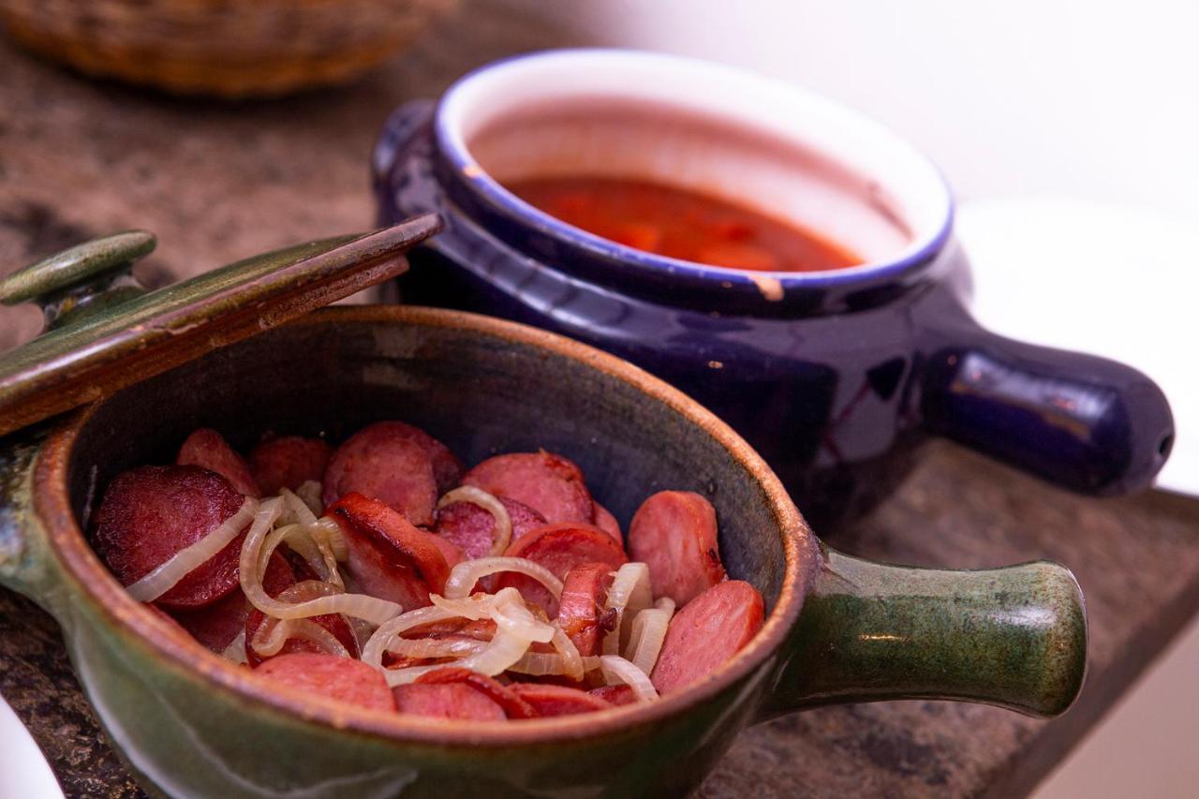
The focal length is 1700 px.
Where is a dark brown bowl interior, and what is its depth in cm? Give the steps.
Position in the image: (476, 421)
Edge pixels: (93, 409), (788, 499)
Span in pixels = sqrt((788 - 93)^2 + (499 - 409)^2) = 701 px
True span ≈ 17.4 cm
Distance from the camera = focal length * true span / span in pixels = 1700 * 17.4 / 701 = 42.2 cm
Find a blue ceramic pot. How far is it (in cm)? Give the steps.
Position in the image: (757, 327)
Edge pixels: (397, 110), (1159, 465)
Span in pixels = sqrt((1159 - 397)^2 + (465 - 110)^2) = 841 px
True span ≈ 22.6 cm
Distance from the camera = focal length * true span / span in pixels = 1700 * 22.6 / 841 = 45.7 cm
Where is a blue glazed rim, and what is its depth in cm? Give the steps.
Position in the image: (638, 260)
Edge pixels: (436, 167), (944, 243)
Span in pixels = sqrt((944 - 436)^2 + (243 - 167)^2) = 514 px
True span ≈ 13.4 cm
Distance from the camera = focal length * true span / span in pixels = 1700 * 13.4 / 514 = 44.3 cm
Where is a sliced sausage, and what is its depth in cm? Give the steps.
Position in the image: (168, 528)
Edge pixels: (108, 488), (236, 573)
Span in pixels = sqrt((236 - 108)^2 + (573 - 488)^2) = 154 px
True span ≈ 3.4 cm
Distance from the camera = focal length * true span / span in pixels = 1700 * 3.4 / 154 = 37.5 cm
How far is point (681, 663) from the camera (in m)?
0.38
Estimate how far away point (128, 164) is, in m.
0.64
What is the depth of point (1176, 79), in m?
0.70
